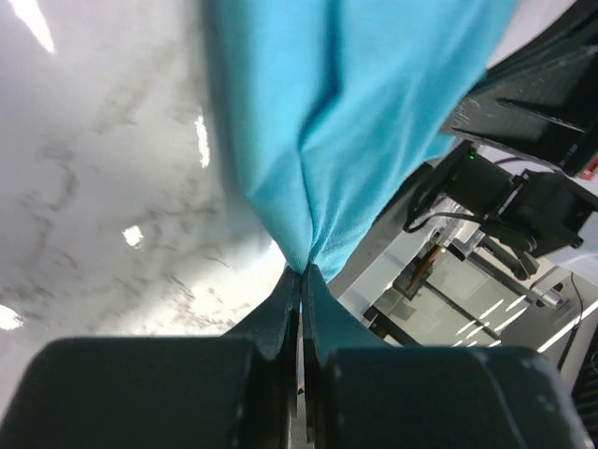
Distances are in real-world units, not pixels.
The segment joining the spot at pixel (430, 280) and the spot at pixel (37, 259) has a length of 180.3 inches.
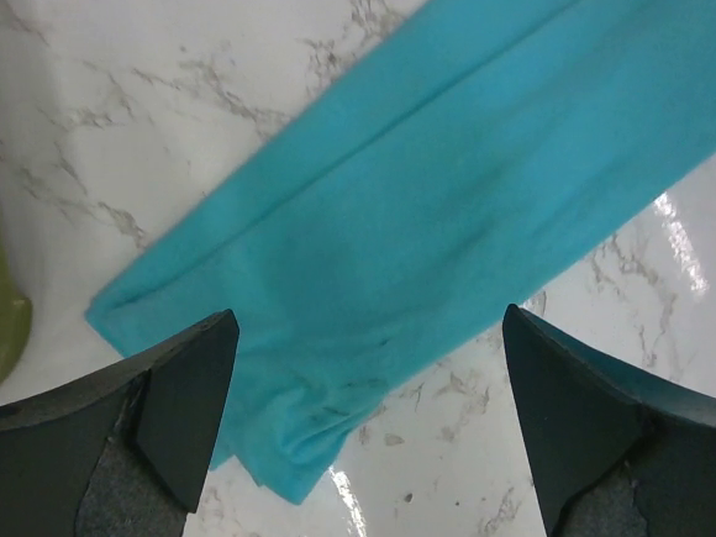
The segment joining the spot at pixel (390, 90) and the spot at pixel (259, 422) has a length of 8.0 inches.
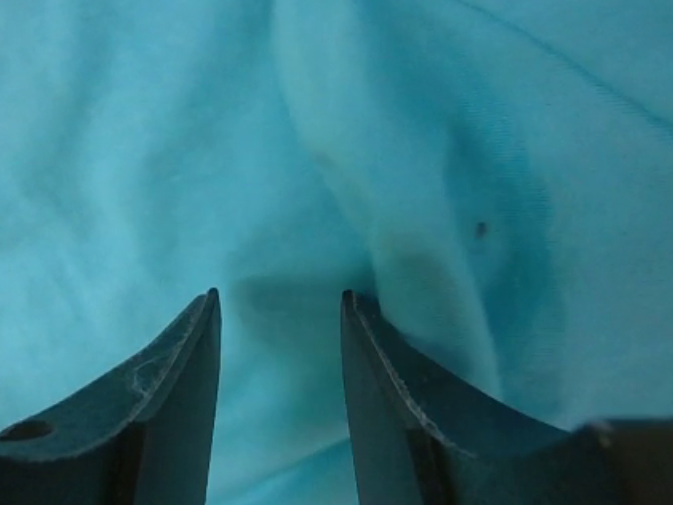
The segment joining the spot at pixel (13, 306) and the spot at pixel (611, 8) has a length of 6.7 inches.
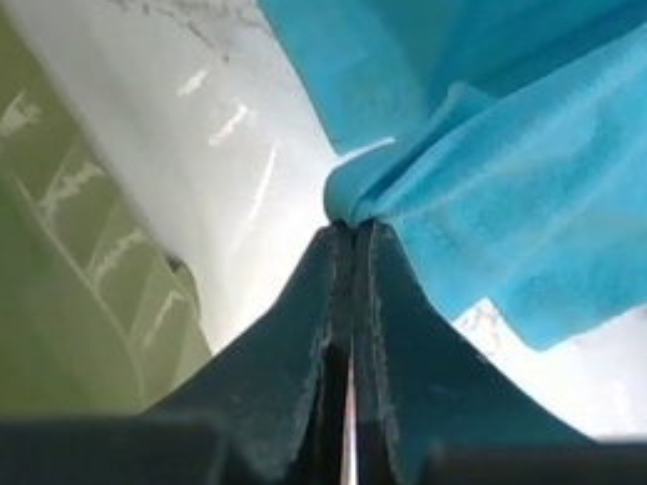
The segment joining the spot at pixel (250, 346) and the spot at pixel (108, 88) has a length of 6.1 inches.
